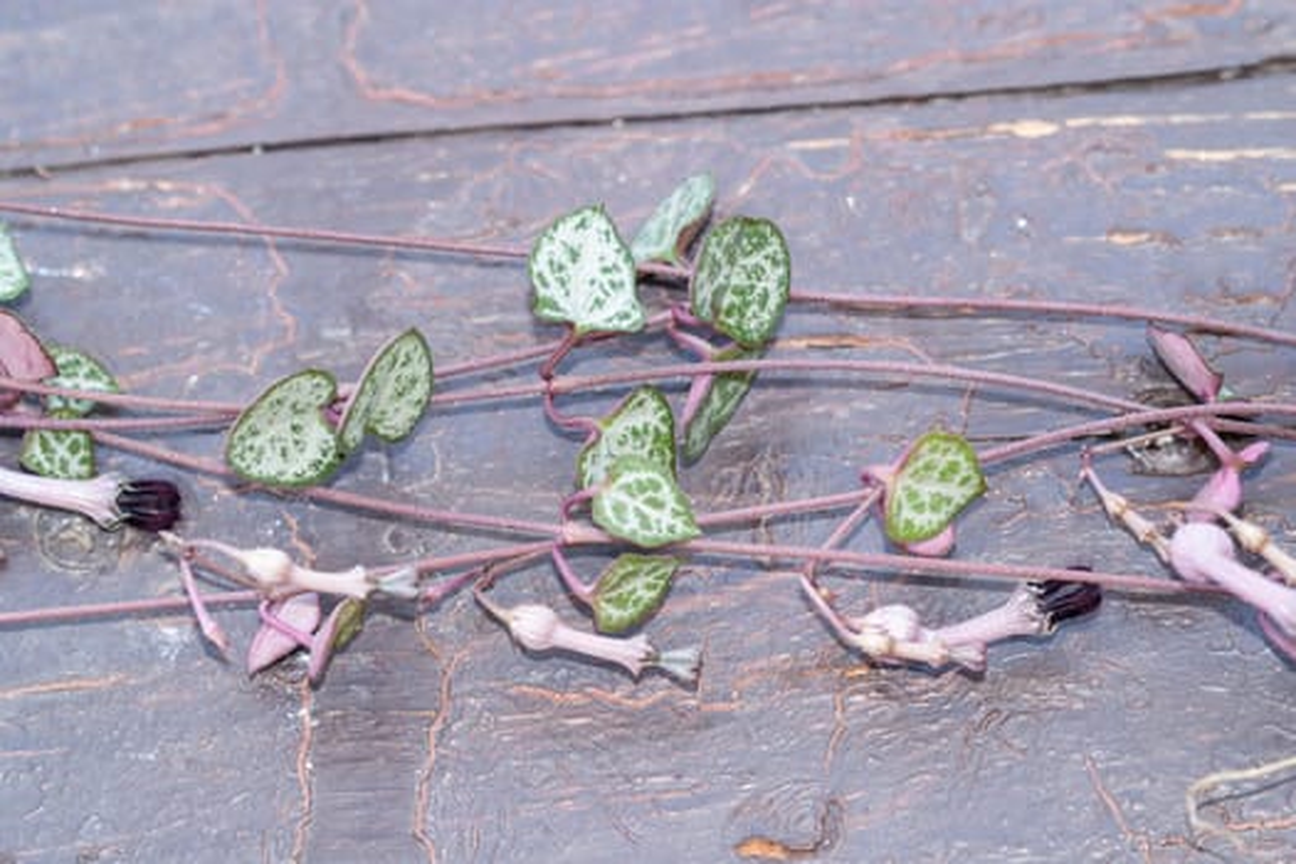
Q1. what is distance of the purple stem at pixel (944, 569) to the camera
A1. 219 mm

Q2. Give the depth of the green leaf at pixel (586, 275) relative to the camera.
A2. 224 mm

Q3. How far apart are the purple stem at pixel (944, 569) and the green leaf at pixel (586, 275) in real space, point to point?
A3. 45 mm

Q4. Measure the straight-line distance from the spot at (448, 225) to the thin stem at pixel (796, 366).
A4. 44 mm

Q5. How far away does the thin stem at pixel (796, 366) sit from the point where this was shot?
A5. 225 mm

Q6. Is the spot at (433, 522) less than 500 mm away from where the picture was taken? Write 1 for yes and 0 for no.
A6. 1

